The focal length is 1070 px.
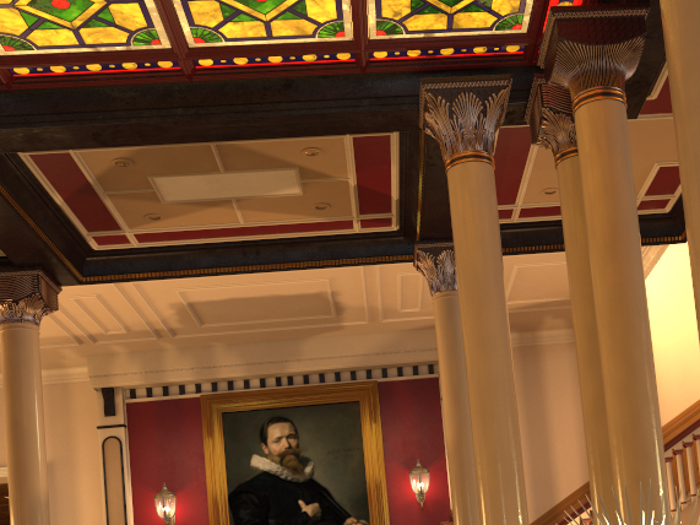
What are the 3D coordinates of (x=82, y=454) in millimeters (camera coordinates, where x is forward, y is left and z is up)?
(15988, 3829, -2773)

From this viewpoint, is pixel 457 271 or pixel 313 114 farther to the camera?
pixel 313 114

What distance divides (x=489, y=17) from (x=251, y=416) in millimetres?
9000

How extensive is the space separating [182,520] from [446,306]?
20.7 ft

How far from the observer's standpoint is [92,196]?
10591 millimetres

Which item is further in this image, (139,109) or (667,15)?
(139,109)

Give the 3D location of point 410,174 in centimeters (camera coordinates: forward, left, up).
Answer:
(1031, -54, 78)

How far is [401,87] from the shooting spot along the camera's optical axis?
8616 millimetres

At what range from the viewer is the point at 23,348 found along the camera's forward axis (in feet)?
36.6

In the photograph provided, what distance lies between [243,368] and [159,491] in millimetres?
2106

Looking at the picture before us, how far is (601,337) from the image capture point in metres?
6.95

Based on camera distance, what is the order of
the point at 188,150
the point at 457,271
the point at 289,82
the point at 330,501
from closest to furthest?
1. the point at 457,271
2. the point at 289,82
3. the point at 188,150
4. the point at 330,501

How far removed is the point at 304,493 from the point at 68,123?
26.5ft

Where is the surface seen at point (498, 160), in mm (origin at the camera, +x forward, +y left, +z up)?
(10275, -1351, 936)

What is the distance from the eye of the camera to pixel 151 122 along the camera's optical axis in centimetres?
865

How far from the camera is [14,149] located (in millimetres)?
8948

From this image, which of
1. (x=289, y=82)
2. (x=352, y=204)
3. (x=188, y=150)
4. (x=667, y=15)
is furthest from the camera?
(x=352, y=204)

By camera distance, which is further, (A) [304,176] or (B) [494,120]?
(A) [304,176]

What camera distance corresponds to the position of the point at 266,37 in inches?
323

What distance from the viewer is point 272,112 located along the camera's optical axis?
8627 mm

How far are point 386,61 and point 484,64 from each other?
733mm

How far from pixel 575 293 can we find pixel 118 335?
8583 mm

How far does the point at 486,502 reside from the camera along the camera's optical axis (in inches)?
290
